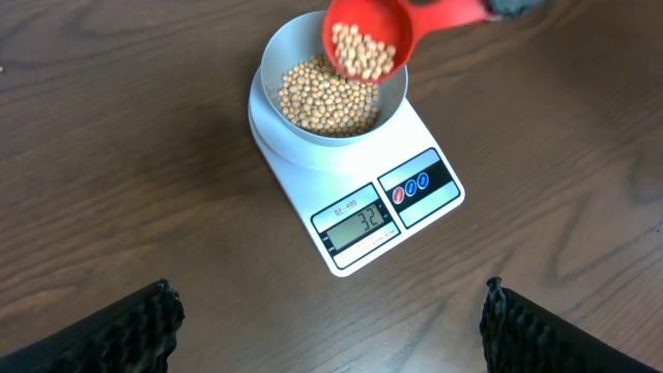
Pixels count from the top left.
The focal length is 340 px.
Prompt: Forward distance along the tool axis, fingertips to the red scoop (centimetres)?
Response: Approx. 18.2 centimeters.

Prompt: Given the gripper's current pointing direction, how far ahead of the fingertips is the bowl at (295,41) (centimetres)?
Response: About 25.1 centimeters.

Prompt: is the display on the gripper's right side
Response: Yes.

Prompt: How far are the tips of the gripper jaws from the scale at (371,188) (centimetres)?
Response: It measures 22.5 centimeters.

Prompt: how much further does the gripper need to advance to be level with the display
Use centimetres.
Response: Roughly 19.5 centimeters.

Prompt: Homework: in the wrist camera image, how far above or below the gripper axis is the red scoop (centimetres)?
Response: I'd say 7.2 centimeters up.

Prompt: Given the wrist camera frame, should the end effector be moved up or down to point directly at the bowl?
Response: Shift up.

Prompt: What's the horizontal offset of the bowl from the tool tip in this view (centimetres)?
Response: About 3.4 centimeters to the left, I think.

